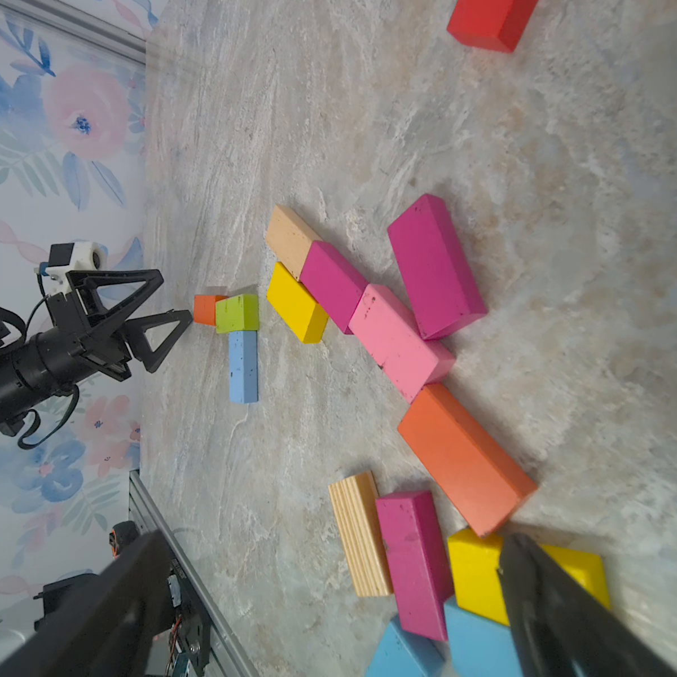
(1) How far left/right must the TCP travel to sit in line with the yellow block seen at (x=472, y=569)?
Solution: 5.7 centimeters right
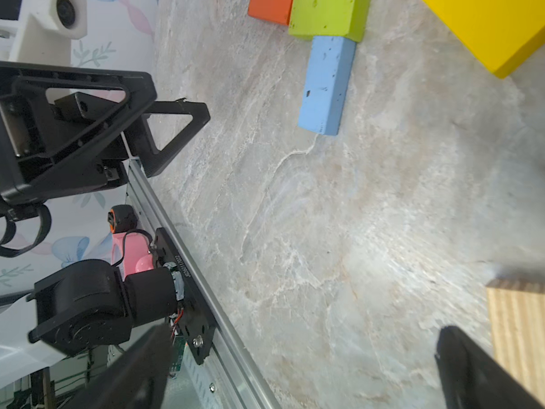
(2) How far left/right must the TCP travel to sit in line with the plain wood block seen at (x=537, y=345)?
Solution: 9.4 centimeters right
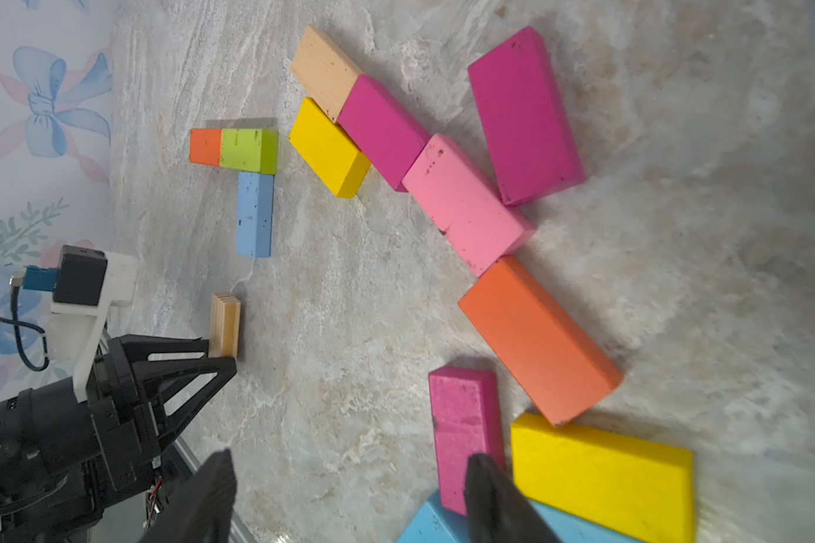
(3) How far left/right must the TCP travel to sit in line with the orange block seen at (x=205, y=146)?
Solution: 13.6 centimeters left
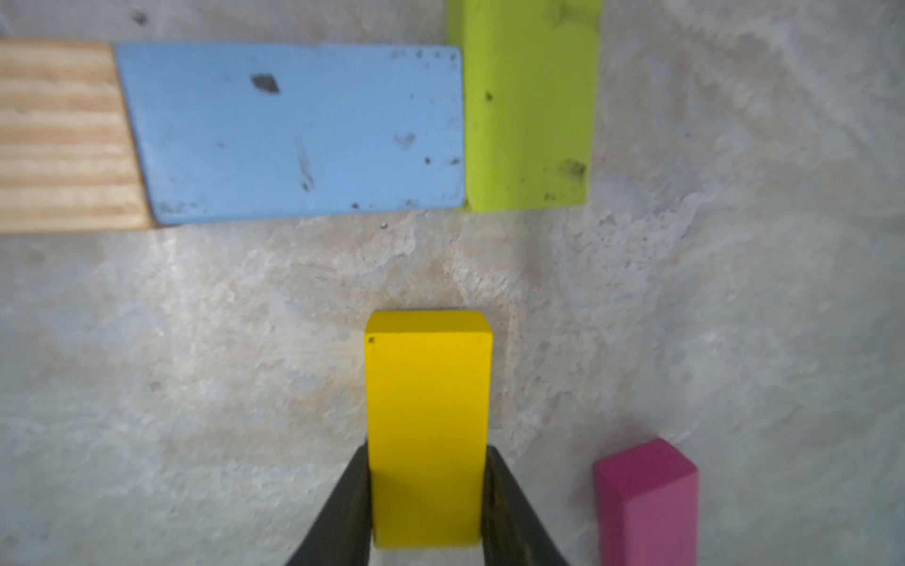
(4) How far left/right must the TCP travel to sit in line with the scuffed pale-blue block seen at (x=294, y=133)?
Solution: 2.8 centimeters left
